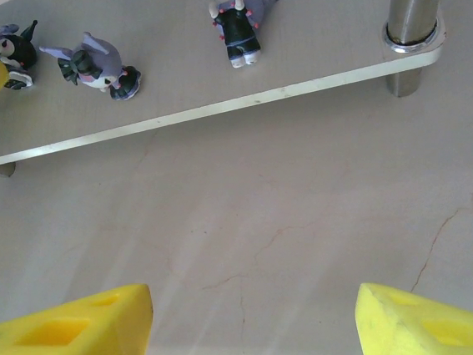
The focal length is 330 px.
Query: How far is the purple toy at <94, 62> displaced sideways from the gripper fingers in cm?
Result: 11.1 centimeters to the left
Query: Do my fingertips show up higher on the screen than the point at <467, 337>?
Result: yes
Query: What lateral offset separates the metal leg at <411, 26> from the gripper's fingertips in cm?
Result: 8.9 centimeters to the right
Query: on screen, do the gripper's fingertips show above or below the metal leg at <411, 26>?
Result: below
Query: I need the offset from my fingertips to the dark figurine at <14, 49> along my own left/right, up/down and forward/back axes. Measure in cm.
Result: 22.8 centimeters to the left; 4.6 centimeters up; 26.3 centimeters forward
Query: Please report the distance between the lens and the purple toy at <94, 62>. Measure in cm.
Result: 22.6 centimeters
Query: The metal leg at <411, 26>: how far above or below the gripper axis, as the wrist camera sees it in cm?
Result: 6.9 centimeters up
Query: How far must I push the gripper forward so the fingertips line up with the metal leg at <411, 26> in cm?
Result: 13.5 centimeters
